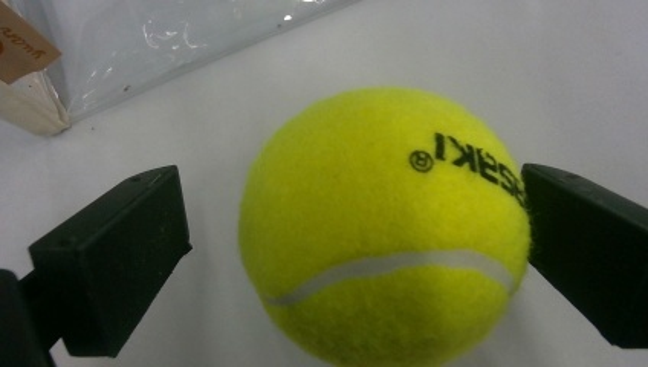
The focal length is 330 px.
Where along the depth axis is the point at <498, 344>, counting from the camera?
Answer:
About 10.7 cm
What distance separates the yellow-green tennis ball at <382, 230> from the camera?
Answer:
About 5.4 cm
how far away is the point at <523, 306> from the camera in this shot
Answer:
About 10.9 cm
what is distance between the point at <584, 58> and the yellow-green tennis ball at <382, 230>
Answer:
About 11.9 cm
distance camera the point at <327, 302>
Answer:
About 5.8 cm
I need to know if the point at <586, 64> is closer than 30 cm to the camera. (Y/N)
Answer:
Y
